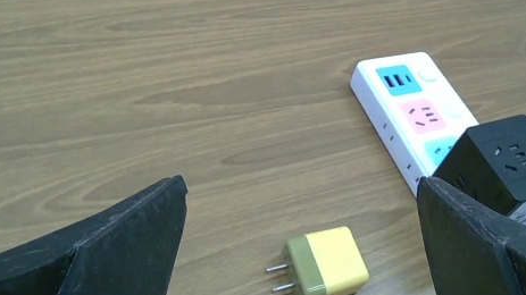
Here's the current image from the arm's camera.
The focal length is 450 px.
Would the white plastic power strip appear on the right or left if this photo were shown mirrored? left
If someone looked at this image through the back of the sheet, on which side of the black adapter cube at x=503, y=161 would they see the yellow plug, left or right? right
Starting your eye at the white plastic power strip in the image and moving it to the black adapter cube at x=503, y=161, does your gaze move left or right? right
